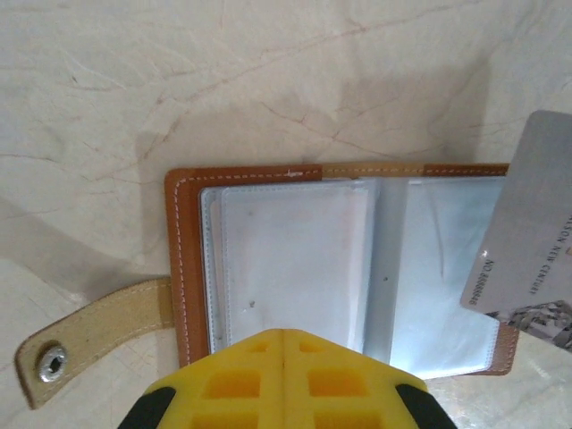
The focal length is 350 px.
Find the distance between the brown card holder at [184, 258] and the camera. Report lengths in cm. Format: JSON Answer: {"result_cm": 12.7}
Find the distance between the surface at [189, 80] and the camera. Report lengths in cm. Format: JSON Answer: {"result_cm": 11.5}
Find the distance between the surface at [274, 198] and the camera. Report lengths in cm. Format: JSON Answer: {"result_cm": 12.4}
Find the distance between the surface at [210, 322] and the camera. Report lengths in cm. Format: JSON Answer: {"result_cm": 13.5}
